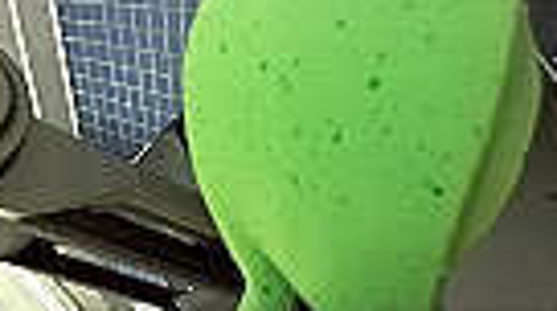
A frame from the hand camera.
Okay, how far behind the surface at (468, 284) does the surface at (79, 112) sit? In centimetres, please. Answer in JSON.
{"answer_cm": 79.3}
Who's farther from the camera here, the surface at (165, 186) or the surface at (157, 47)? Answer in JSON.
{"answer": "surface at (157, 47)"}
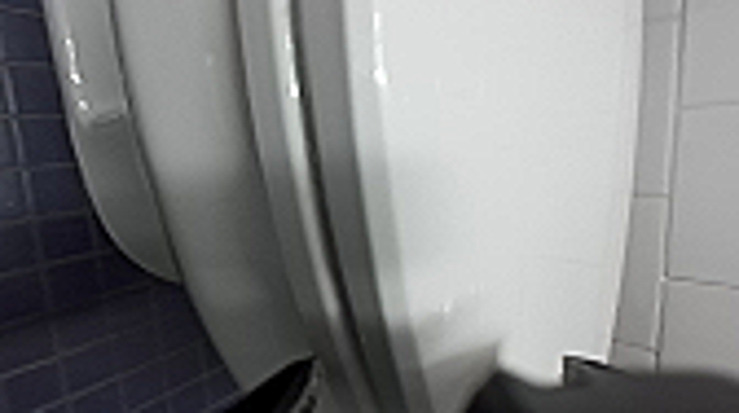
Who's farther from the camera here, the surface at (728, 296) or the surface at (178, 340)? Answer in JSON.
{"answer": "surface at (178, 340)"}
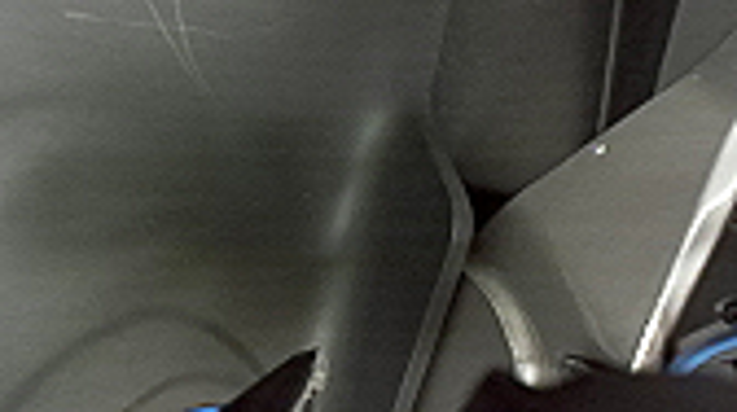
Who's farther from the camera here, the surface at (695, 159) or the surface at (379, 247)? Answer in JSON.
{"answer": "surface at (379, 247)"}
